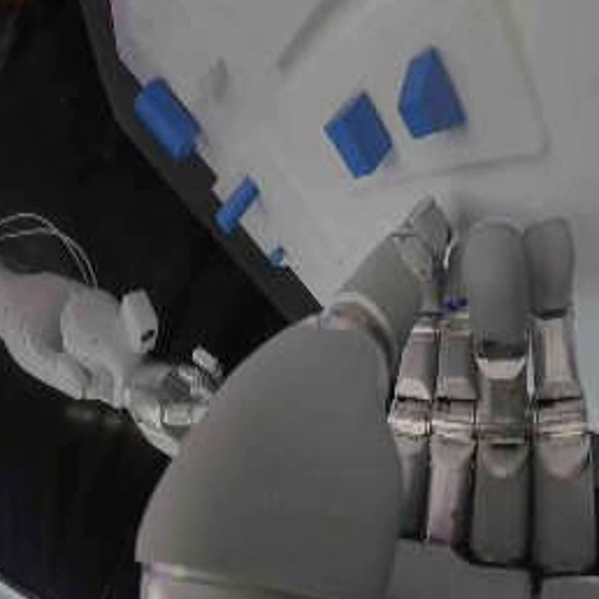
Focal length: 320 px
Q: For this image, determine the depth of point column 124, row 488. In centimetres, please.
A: 112.2
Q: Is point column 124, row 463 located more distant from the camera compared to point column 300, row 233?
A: Yes.
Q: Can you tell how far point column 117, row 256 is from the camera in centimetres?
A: 83.4
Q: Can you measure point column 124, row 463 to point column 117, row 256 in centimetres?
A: 69.2
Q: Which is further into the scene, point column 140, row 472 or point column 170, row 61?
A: point column 140, row 472
